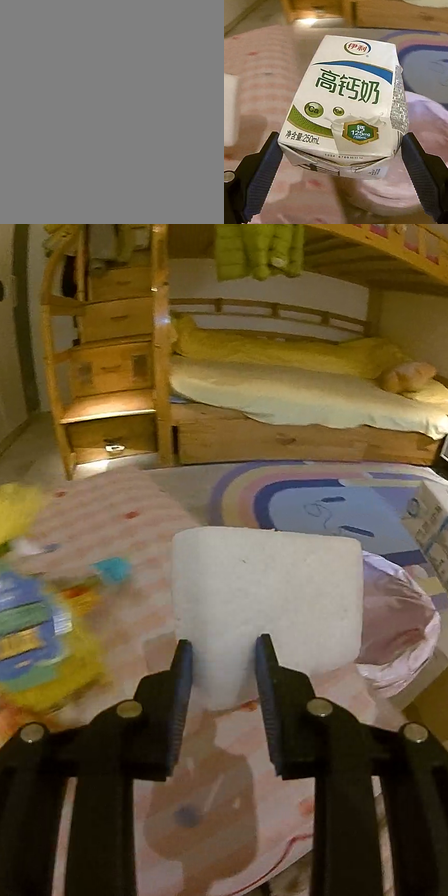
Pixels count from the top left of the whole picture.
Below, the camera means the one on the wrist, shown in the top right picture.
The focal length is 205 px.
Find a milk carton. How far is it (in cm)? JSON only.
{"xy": [346, 104], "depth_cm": 12.8}
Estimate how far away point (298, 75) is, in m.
0.41
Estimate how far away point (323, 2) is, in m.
1.42
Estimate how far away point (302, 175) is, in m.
0.22
